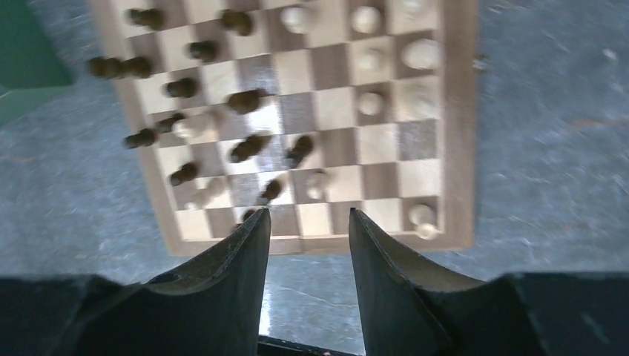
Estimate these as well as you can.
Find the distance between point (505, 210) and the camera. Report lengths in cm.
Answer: Approximately 27.2cm.
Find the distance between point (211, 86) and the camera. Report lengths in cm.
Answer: Approximately 25.6cm.
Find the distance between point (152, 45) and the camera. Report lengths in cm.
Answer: Approximately 25.4cm.
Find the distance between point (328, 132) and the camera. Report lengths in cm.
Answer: Approximately 25.1cm.
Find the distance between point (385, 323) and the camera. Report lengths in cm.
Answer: Approximately 7.3cm.
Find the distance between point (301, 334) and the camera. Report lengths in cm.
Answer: Approximately 36.1cm.
